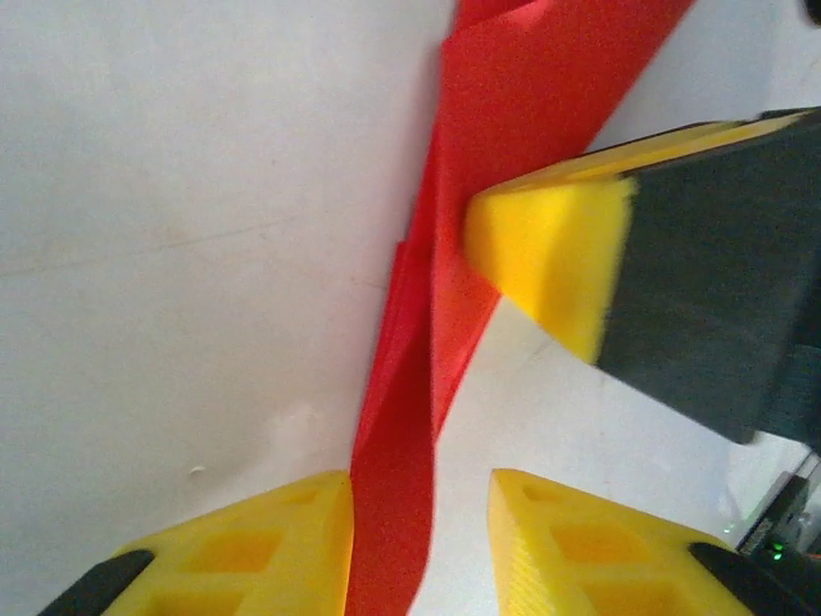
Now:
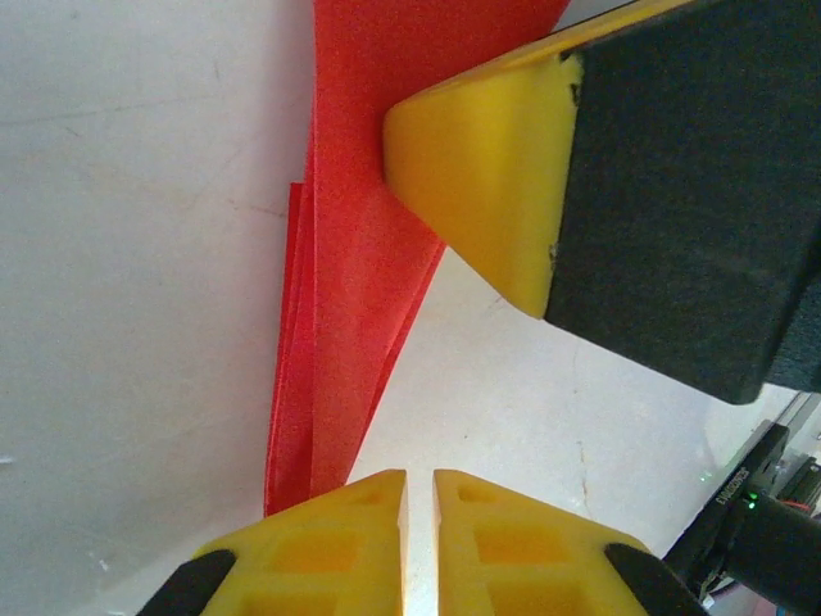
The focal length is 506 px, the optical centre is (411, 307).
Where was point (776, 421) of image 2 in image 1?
[795, 473]
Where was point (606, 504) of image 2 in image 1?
hidden
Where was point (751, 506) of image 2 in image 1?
[776, 557]
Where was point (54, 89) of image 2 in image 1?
[256, 209]
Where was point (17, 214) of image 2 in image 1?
[225, 291]
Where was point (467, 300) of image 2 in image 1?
[512, 353]
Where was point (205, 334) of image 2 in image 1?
[328, 377]
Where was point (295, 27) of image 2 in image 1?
[399, 158]
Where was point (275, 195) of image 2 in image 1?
[380, 274]
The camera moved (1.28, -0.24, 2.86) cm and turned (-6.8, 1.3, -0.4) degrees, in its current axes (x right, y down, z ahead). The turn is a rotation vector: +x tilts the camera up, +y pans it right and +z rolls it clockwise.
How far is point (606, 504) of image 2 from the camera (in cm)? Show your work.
In image 1: hidden, so can't triangulate
Estimated depth: about 21.8 cm
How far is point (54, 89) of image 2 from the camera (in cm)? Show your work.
In image 1: (256, 209)
Lens distortion: small
Without the rotation = (256, 209) rotated by (6.8, -1.3, 0.4) degrees = (239, 143)
Shift in x = 239 - 54 = 185 px
Pixels from centre = 239 - 411 = -172 px
Depth = (focal length * move right - pixels from centre * move ahead) / shift = (506 * 1.28 - (-172) * 2.86) / 185 = (647.68 - (-491.92)) / 185 = 1139.6 / 185 = 6.2 cm
